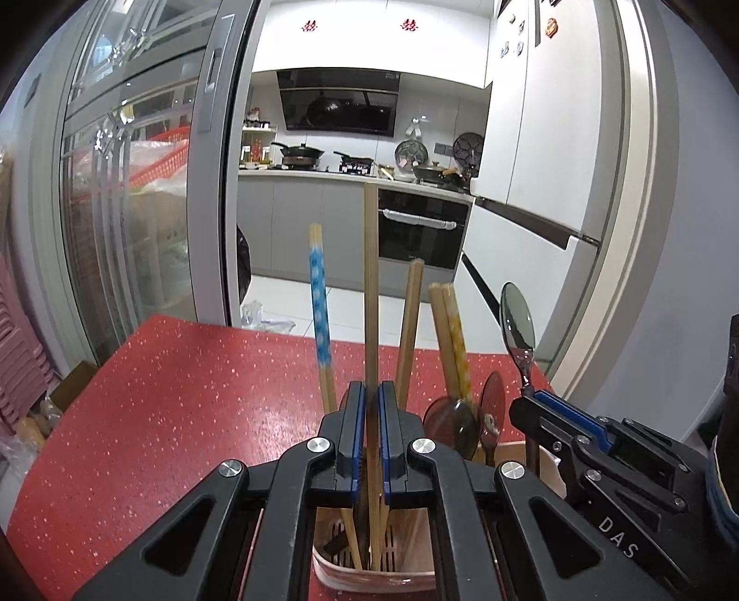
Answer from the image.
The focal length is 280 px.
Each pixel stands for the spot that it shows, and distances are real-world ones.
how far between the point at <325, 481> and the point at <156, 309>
72 centimetres
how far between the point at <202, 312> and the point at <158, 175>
33 centimetres
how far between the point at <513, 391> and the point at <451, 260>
149 centimetres
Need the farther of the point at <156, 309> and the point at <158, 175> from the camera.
the point at <156, 309>
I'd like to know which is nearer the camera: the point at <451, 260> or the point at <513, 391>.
the point at <513, 391>
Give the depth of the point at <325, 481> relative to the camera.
7 centimetres
